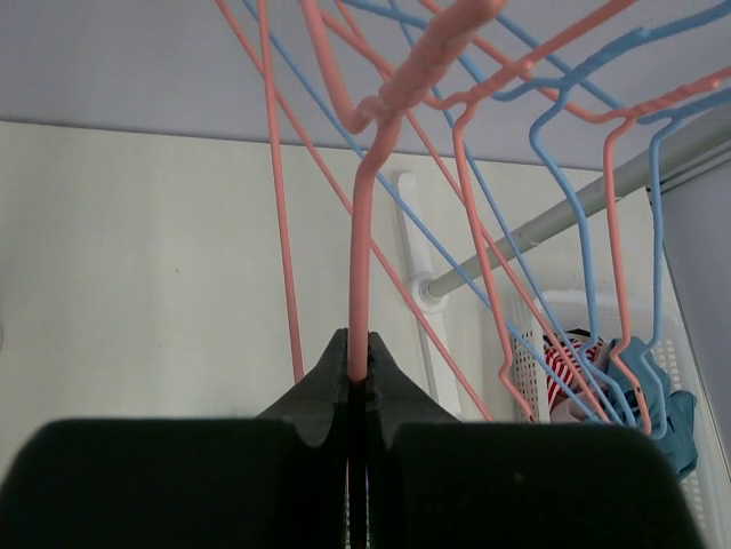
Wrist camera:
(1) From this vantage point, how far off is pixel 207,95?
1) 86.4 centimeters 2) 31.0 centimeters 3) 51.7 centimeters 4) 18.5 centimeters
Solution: 3
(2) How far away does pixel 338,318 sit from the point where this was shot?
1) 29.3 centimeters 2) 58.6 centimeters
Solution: 2
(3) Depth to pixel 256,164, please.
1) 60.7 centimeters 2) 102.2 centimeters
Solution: 1
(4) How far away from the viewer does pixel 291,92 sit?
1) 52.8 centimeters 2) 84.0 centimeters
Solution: 1
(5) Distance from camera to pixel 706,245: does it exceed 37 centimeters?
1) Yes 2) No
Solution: 1
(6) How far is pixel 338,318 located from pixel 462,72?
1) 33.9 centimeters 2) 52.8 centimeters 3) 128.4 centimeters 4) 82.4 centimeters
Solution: 1
